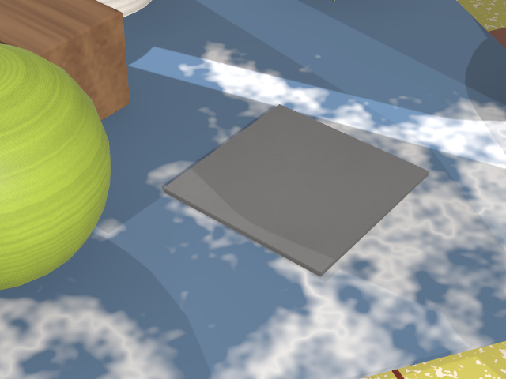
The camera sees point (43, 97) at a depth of 28.0 centimetres.
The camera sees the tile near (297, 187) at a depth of 35.2 centimetres.
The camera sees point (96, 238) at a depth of 33.3 centimetres.
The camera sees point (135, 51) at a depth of 42.8 centimetres.
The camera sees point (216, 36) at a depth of 43.8 centimetres.
